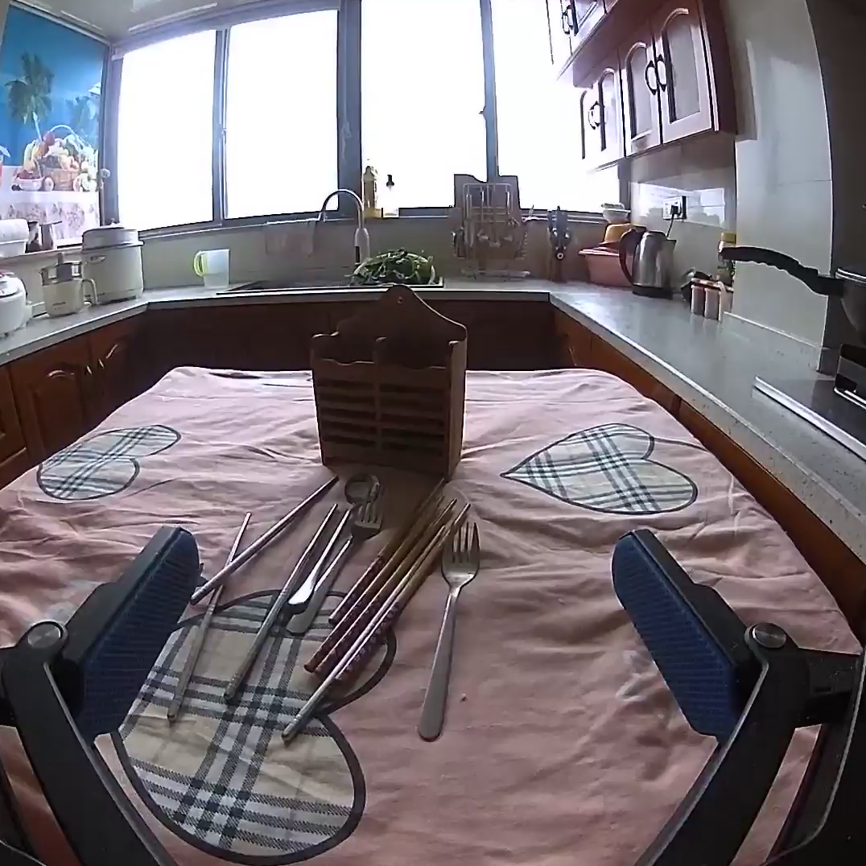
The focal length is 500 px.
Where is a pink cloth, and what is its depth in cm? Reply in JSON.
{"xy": [564, 755], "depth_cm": 18.9}
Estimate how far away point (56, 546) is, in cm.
34.3
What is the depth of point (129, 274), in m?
1.726
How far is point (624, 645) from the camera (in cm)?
25.2
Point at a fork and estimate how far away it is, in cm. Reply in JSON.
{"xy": [462, 558], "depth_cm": 35.9}
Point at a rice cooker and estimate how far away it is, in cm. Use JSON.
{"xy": [109, 249], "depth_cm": 162.9}
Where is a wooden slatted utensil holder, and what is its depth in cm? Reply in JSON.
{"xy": [390, 373], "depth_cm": 47.6}
